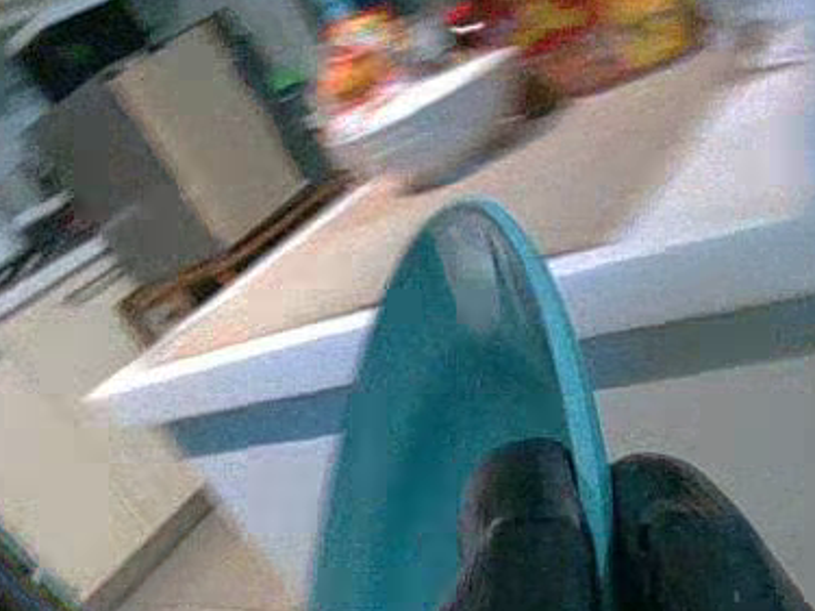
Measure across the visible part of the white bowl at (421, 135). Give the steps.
Actual span: about 14.0 cm
Opposite edges: (360, 175), (515, 75)
Span in pixels = sqrt((515 - 360)^2 + (175 - 75)^2) = 184 px
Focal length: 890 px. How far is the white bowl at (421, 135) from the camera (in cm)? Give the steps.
Depth = focal length * actual span / span in pixels = 890 * 14.0 / 184 = 67.7 cm
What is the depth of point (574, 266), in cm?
36.7
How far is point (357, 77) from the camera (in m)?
0.808
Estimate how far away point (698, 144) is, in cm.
43.3
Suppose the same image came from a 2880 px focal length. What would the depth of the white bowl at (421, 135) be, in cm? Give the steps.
Depth = focal length * actual span / span in pixels = 2880 * 14.0 / 184 = 219.1 cm
